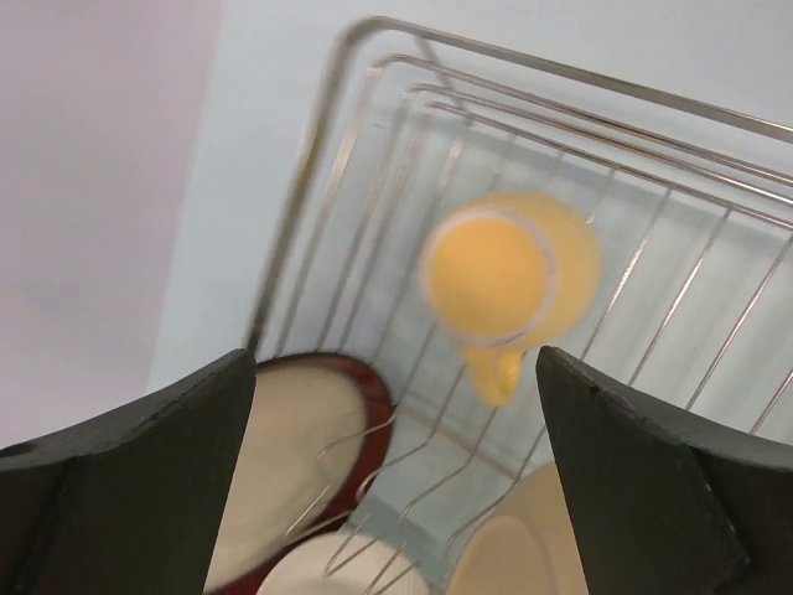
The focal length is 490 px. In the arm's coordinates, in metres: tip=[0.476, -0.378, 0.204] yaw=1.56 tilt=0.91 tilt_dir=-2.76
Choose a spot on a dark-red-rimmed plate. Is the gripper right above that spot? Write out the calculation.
Dark-red-rimmed plate: pixel (304, 434)
Where the gripper would land: (455, 336)
Gap right in the picture ≈ -0.114 m
Gap up in the picture ≈ -0.072 m
Picture right, in the arm's axes = (cos(yaw), sin(yaw)) = (cos(1.56), sin(1.56)) = (0.011, 1.000)
Picture up, in the arm's axes = (-sin(yaw), cos(yaw)) = (-1.000, 0.011)
Move = gap right × picture right + gap up × picture up = -0.114 × (0.011, 1.000) + (-0.072) × (-1.000, 0.011) = (0.071, -0.115) m
Target = tip + move = (0.476, -0.378) + (0.071, -0.115) = (0.547, -0.493) m
Distance to move = √(0.071² + (-0.115)²) = 0.135 m
Lined up (within 0.02 m)? 0.135 ≥ 0.02, so no
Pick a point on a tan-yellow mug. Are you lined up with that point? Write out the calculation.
Tan-yellow mug: pixel (508, 267)
Where the gripper would land: (455, 336)
Gap right in the picture ≈ 0.022 m
Gap up in the picture ≈ 0.028 m
Picture right, in the arm's axes = (cos(yaw), sin(yaw)) = (cos(1.56), sin(1.56)) = (0.011, 1.000)
Picture up, in the arm's axes = (-sin(yaw), cos(yaw)) = (-1.000, 0.011)
Move = gap right × picture right + gap up × picture up = 0.022 × (0.011, 1.000) + 0.028 × (-1.000, 0.011) = (-0.028, 0.022) m
Target = tip + move = (0.476, -0.378) + (-0.028, 0.022) = (0.448, -0.356) m
Distance to move = √((-0.028)² + 0.022²) = 0.036 m
Lined up (within 0.02 m)? 0.036 ≥ 0.02, so no
